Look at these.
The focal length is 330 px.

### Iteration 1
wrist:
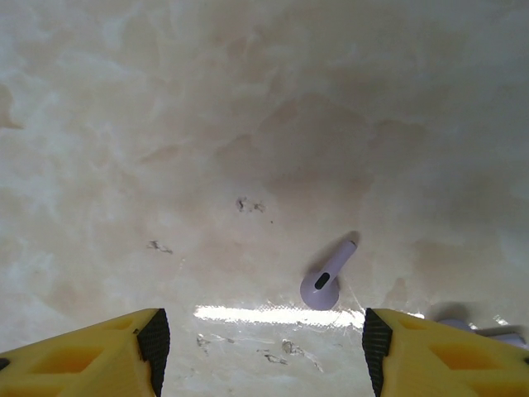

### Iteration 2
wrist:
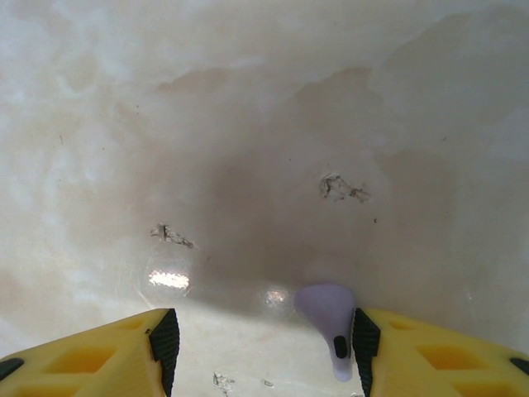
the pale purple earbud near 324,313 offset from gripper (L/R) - 1.7 cm right.
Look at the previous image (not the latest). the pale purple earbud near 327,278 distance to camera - 12.9 cm.
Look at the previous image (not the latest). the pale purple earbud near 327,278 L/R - Right.
